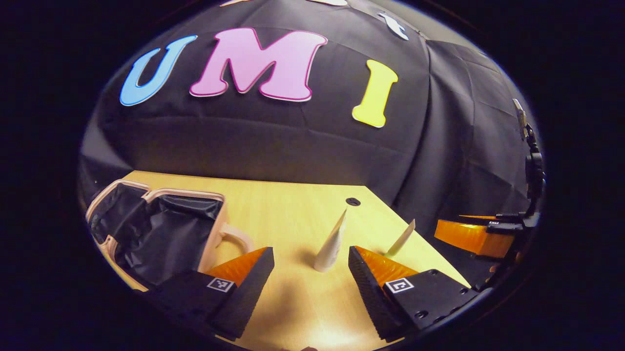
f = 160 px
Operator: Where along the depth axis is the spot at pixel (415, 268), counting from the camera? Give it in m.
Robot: 0.275 meters.
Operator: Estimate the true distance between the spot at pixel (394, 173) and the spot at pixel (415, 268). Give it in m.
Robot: 0.509 meters.
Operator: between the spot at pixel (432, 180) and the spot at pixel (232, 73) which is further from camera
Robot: The spot at pixel (432, 180).
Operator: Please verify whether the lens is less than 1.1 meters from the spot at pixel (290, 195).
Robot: Yes.
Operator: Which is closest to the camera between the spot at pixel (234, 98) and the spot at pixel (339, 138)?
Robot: The spot at pixel (234, 98).
